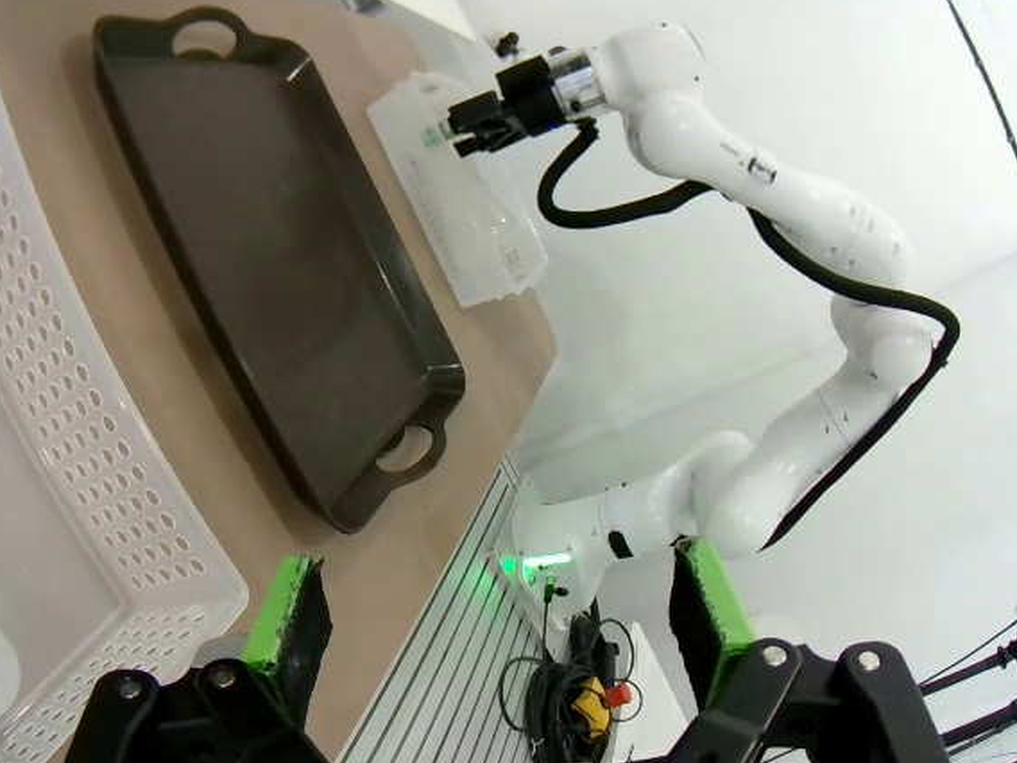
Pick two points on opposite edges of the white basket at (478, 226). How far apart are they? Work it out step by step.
Actual size ≈ 27.8 cm
Edge pixels: (407, 81), (511, 295)
Size in the image = sqrt((511 - 407)^2 + (295 - 81)^2) = 238 px
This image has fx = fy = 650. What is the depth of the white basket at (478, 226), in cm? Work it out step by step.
Depth = focal length * actual size / size in the image = 650 * 27.8 / 238 = 75.9 cm
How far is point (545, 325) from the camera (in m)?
1.070
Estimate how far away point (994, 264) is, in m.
1.295
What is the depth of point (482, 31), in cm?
146.4
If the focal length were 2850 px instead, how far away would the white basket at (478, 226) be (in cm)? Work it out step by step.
Depth = focal length * actual size / size in the image = 2850 * 27.8 / 238 = 332.9 cm
